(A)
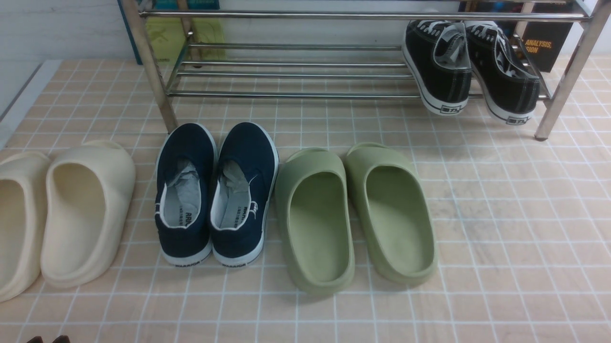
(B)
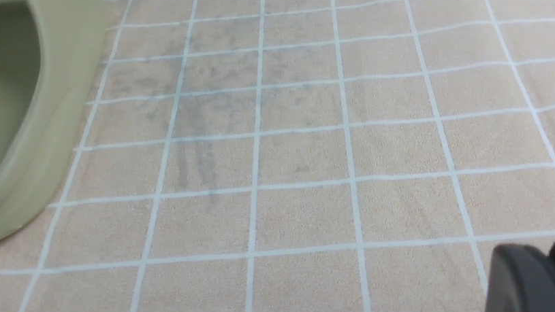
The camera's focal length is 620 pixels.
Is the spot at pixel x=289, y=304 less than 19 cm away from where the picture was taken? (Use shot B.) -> No
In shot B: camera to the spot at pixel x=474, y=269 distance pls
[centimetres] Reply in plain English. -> Around 25.3 cm.
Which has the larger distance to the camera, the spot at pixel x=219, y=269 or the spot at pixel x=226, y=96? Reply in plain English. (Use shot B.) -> The spot at pixel x=226, y=96 is the farther one.
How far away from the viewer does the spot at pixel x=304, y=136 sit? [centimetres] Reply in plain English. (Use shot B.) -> Maybe 32.2 cm.
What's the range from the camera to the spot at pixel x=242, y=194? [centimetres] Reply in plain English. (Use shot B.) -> The spot at pixel x=242, y=194 sits about 29.8 cm away.
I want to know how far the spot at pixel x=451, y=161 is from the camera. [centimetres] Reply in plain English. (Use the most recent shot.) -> 29.7 cm from the camera.
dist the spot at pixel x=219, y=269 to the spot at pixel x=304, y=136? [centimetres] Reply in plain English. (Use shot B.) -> Around 8.9 cm, point to point.
